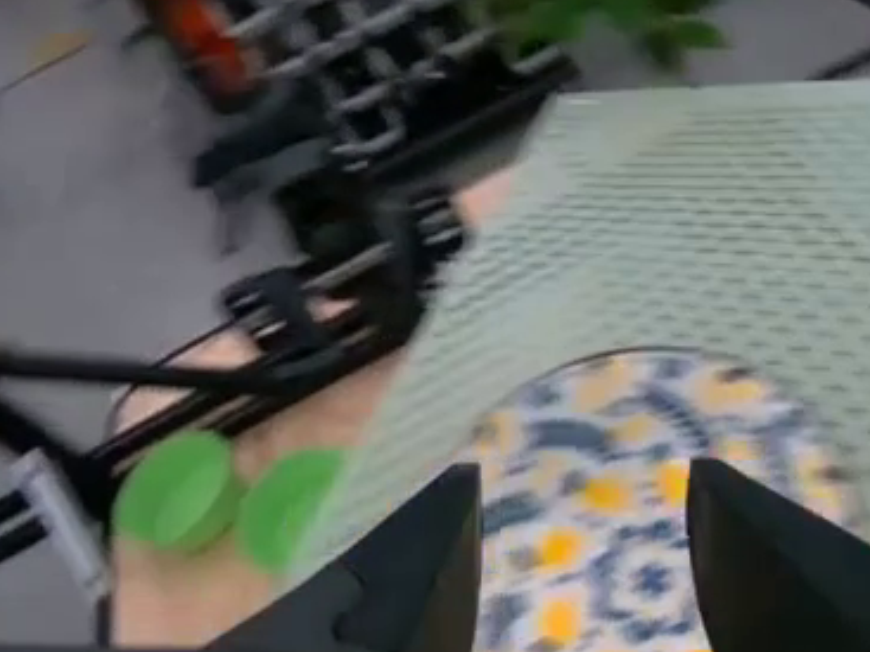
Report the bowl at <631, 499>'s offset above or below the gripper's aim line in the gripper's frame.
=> 8.3cm down
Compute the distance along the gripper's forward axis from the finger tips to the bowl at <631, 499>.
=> about 13.6cm
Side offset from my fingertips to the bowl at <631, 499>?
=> 3.3cm to the right
